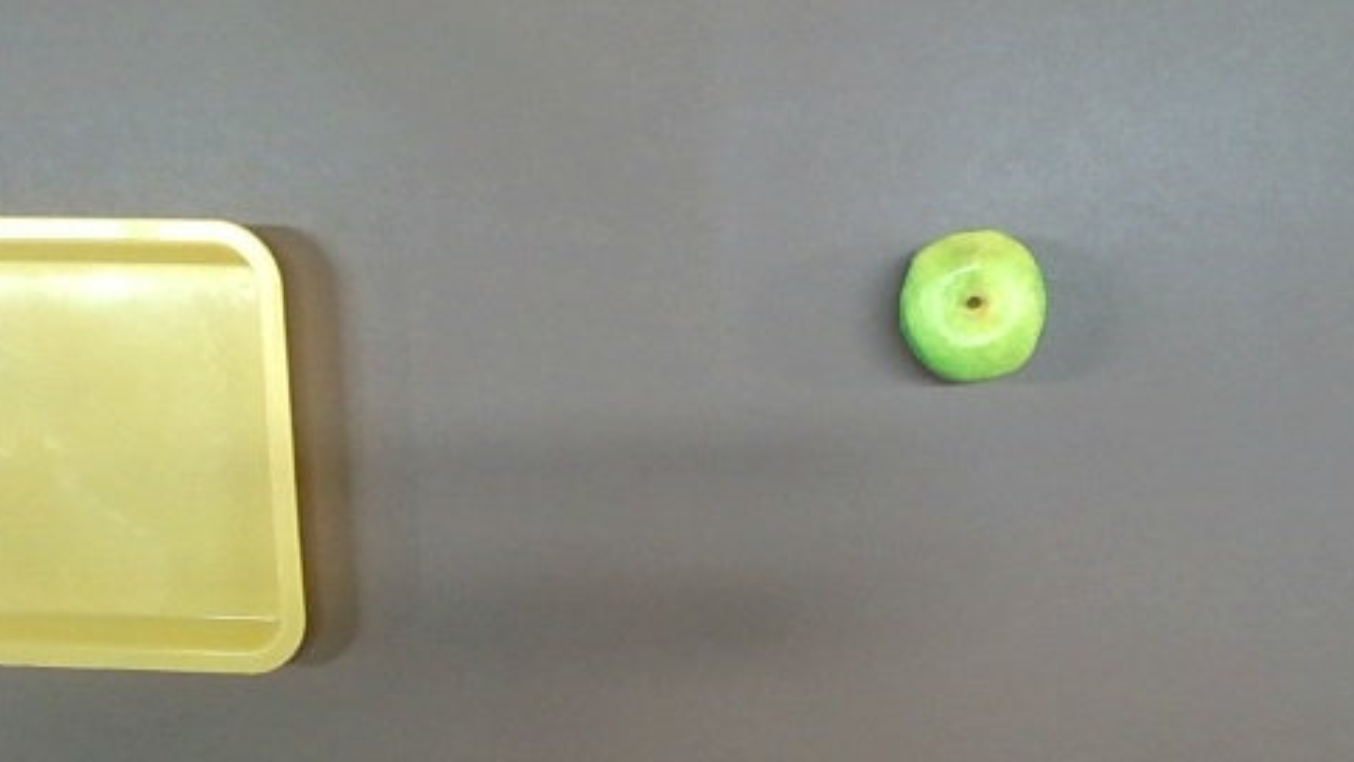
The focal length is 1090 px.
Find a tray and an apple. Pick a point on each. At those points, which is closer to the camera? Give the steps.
Tray: pixel (91, 444), depth ~ 64.7 cm
Apple: pixel (974, 306), depth ~ 53.9 cm
Comparison: 53.9 < 64.7
Closer: apple
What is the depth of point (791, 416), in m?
0.624
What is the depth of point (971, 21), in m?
0.580
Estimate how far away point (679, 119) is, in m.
0.598
